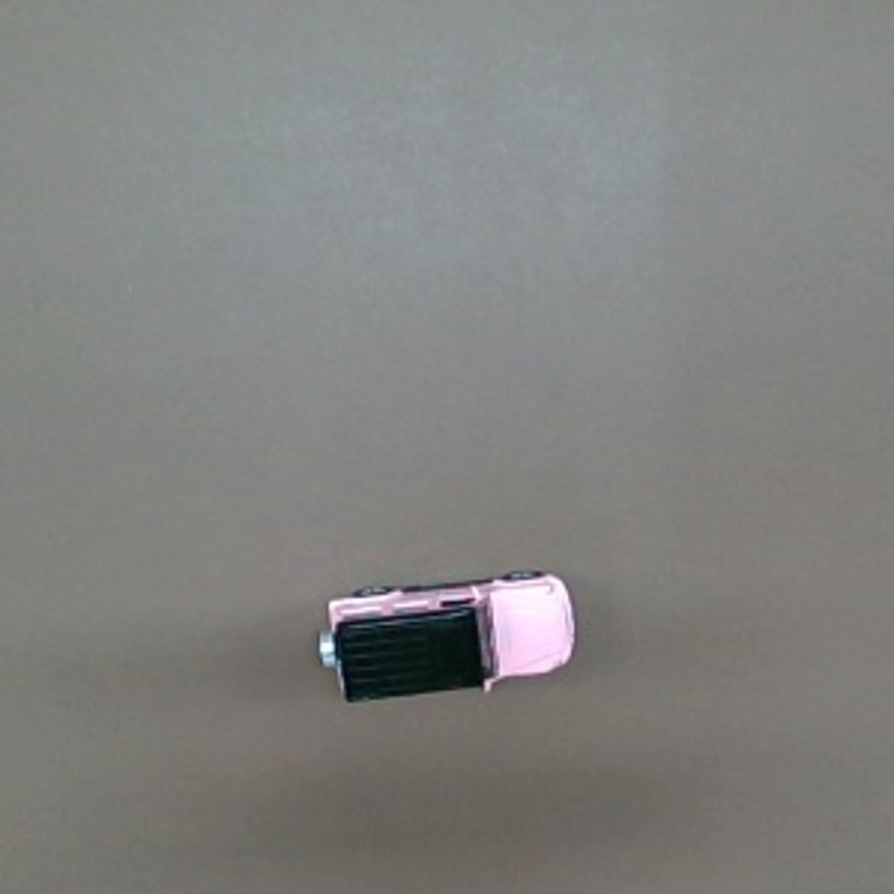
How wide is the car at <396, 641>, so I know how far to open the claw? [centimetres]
Roughly 5.4cm.
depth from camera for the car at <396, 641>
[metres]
Roughly 0.581m.
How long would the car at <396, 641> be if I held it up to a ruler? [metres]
Roughly 0.129m.
